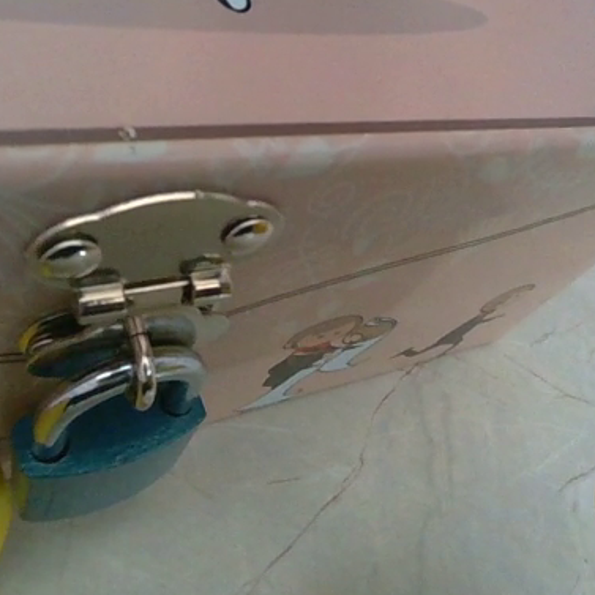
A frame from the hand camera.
Q: Toward the silvery hasp @ x=152, y=235: must the pink tin @ x=322, y=40 shift left or right in the frame?
A: left
Q: Down or up: in the picture, where is the silvery hasp @ x=152, y=235 compared with the padlock @ x=104, y=453?
A: up
Q: Should the robot shift its gripper right or left to close the space between the gripper and the padlock @ x=104, y=453?
A: left
